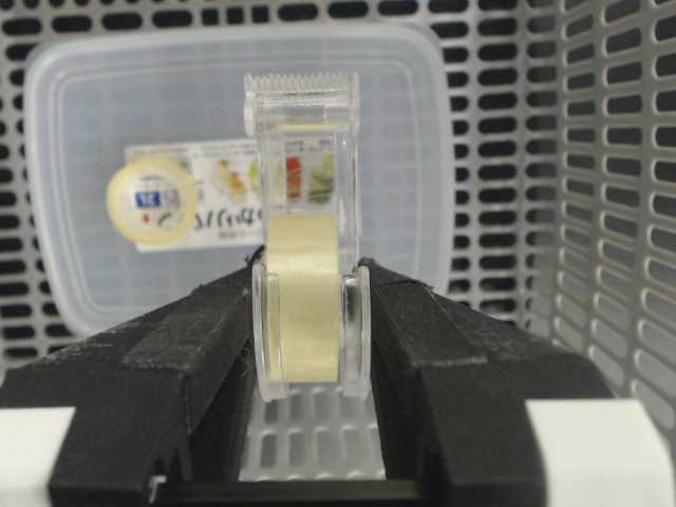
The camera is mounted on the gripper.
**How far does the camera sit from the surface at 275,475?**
Roughly 0.331 m

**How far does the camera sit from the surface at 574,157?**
Roughly 0.356 m

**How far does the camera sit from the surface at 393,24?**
Roughly 0.341 m

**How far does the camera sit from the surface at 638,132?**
Roughly 0.300 m

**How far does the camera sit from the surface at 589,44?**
Roughly 0.329 m

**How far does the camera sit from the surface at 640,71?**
Roughly 0.291 m

